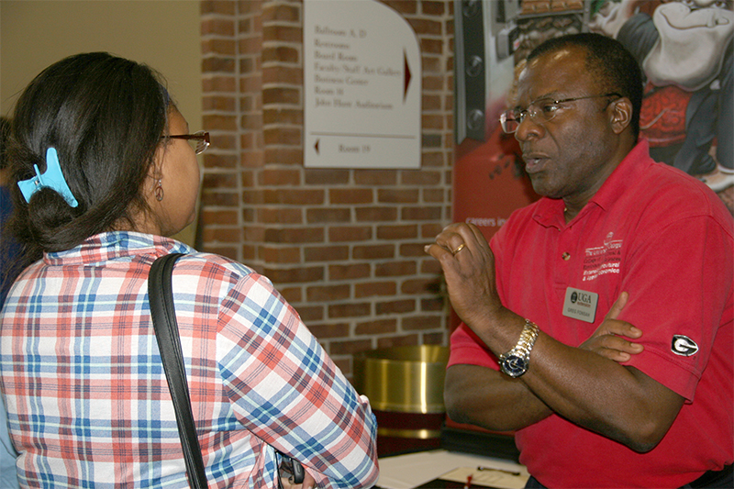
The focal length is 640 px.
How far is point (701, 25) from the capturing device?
5.78 ft

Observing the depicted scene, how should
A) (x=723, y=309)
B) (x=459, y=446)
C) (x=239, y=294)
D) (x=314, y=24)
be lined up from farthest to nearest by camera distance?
(x=314, y=24), (x=459, y=446), (x=723, y=309), (x=239, y=294)

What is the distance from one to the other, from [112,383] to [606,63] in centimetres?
123

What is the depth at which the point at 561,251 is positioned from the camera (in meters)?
1.50

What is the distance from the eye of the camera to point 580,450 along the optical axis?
4.50 ft

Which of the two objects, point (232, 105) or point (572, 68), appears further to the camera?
point (232, 105)

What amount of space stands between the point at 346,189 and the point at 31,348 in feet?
7.29

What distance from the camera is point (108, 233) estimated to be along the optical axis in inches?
34.9

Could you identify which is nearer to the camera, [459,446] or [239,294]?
[239,294]

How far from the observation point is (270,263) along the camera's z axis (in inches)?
115

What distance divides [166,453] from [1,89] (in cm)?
269

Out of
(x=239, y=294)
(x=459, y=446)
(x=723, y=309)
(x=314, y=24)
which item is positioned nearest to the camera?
(x=239, y=294)

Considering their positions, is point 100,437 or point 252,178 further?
point 252,178

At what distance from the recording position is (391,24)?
3072 millimetres

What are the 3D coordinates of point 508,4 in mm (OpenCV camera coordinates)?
(475, -806, 2148)

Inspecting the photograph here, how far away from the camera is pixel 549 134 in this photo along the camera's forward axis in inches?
58.2

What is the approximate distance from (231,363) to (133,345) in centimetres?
13

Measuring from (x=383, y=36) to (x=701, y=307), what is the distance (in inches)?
88.6

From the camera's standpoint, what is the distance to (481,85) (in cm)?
225

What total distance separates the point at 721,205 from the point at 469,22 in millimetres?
1288

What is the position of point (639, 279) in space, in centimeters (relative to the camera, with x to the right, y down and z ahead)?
(52, 7, 123)

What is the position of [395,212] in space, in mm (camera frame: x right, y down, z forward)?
(144, -160, 3191)

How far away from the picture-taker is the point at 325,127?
9.62ft
